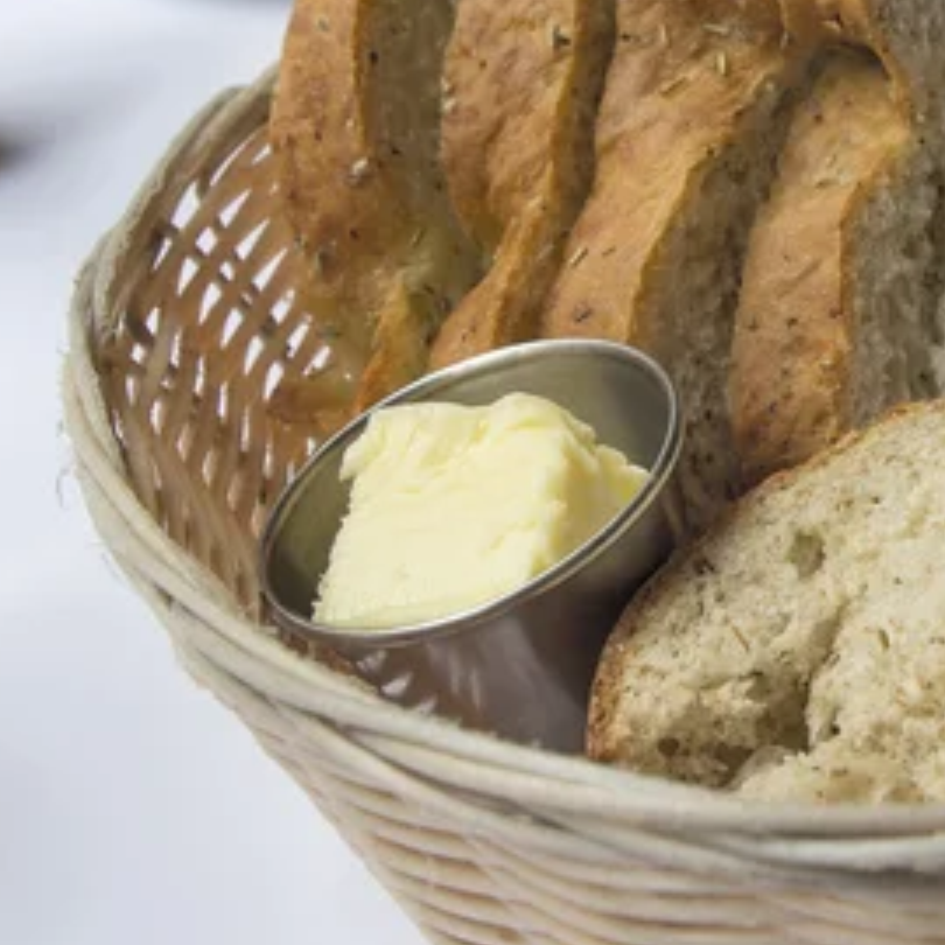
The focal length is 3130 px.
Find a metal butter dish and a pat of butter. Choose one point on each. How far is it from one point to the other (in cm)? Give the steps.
Metal butter dish: pixel (537, 617), depth ≈ 37.5 cm
Pat of butter: pixel (463, 509), depth ≈ 38.1 cm
Difference across the image ≈ 1.6 cm
Depth difference = 38.1 − 37.5 = 0.6 cm
Straight-line distance = √(difference across the image² + depth difference²) = √(1.6² + 0.6²) = 1.7 cm
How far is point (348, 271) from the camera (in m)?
0.448
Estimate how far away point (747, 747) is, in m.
0.366
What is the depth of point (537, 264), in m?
0.434
